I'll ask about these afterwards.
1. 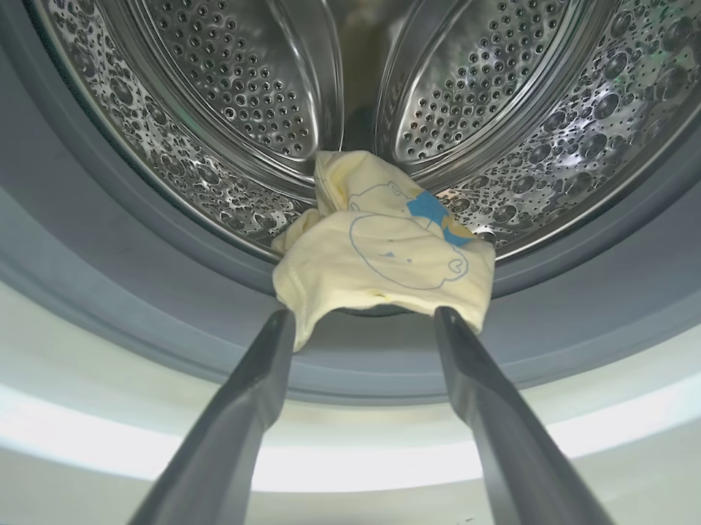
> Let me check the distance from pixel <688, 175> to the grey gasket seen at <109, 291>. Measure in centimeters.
24.5
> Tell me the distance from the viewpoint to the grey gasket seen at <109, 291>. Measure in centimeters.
10.4
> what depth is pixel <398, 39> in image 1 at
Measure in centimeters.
31.7
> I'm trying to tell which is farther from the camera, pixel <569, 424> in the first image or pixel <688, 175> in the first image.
pixel <569, 424> in the first image
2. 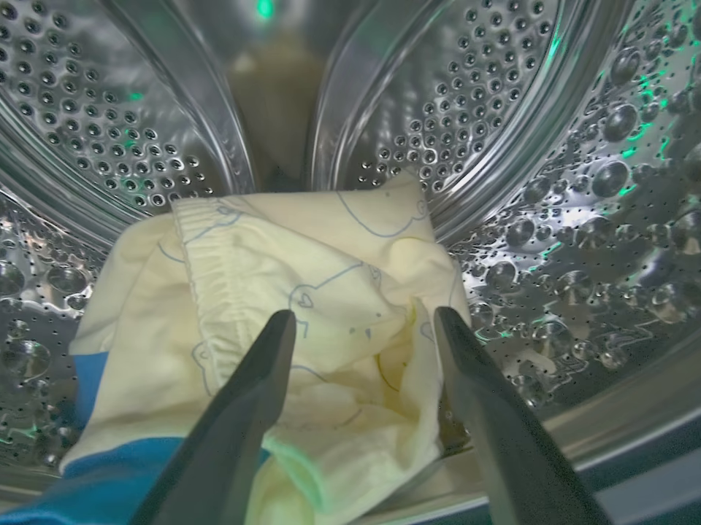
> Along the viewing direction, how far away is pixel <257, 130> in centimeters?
23.4
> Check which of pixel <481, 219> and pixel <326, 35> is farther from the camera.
pixel <481, 219>
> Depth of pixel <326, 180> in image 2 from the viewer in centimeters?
26.1
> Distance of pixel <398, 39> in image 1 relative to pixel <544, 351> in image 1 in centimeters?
29.4
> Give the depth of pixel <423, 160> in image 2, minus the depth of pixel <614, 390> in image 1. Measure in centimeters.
7.2
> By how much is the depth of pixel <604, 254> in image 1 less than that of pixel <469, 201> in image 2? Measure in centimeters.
10.0
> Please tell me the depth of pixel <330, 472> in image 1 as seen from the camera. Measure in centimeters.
19.7
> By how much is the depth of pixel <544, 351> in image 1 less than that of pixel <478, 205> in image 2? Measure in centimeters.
11.6
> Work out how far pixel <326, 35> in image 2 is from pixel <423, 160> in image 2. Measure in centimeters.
10.6
